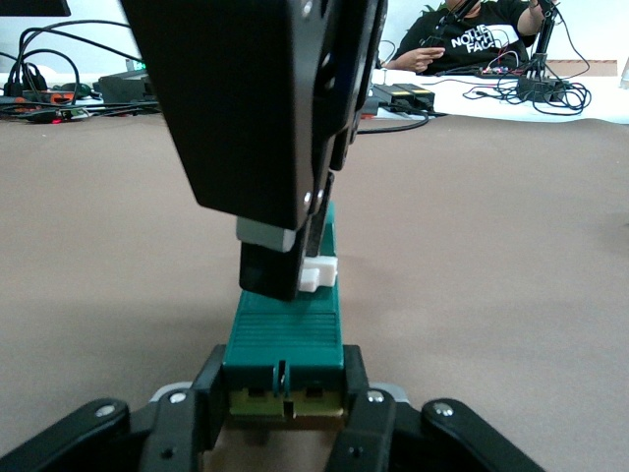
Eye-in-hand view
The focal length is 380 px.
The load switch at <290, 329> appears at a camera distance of 147 millimetres.
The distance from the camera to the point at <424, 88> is 723 millimetres.
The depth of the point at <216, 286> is 222 millimetres.
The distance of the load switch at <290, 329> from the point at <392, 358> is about 56 millimetres.
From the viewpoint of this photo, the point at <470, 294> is 215 millimetres away.
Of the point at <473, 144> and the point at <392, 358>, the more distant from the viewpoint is the point at <473, 144>.
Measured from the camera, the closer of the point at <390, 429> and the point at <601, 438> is the point at <390, 429>.
